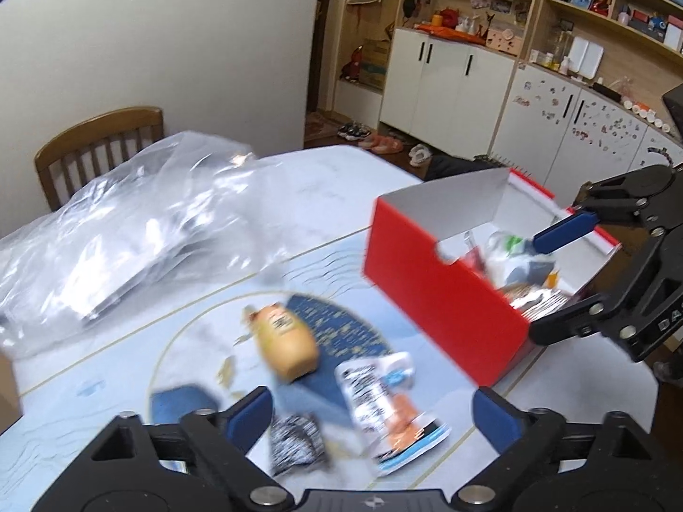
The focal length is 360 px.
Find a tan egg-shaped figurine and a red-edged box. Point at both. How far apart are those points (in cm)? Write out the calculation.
Tan egg-shaped figurine: pixel (286, 342), depth ≈ 29.3 cm
Red-edged box: pixel (407, 270), depth ≈ 35.7 cm
Difference in the image plane ≈ 12.7 cm
Depth difference = 35.7 − 29.3 = 6.4 cm
Total distance = √(difference in the image plane² + depth difference²) = √(12.7² + 6.4²) = 14.2 cm
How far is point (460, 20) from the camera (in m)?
1.836
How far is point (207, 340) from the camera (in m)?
0.328
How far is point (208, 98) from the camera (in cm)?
94.5
